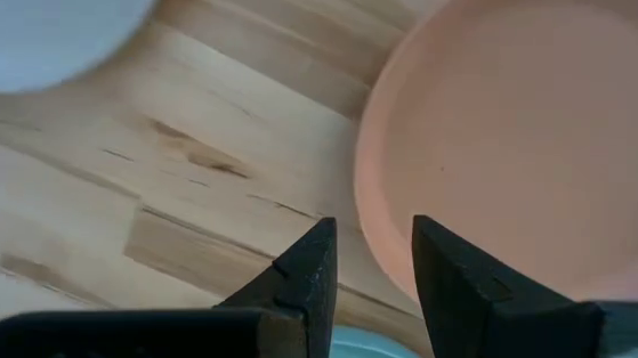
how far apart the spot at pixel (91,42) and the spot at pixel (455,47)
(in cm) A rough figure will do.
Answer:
around 16 cm
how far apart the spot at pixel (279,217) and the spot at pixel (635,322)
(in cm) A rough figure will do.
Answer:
around 17 cm
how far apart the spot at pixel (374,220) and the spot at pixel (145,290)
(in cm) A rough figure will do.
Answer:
around 14 cm
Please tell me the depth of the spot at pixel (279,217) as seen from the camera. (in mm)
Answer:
around 199 mm
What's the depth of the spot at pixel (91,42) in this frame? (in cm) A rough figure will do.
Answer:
around 17 cm
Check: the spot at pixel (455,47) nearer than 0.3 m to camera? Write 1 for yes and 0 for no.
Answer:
1
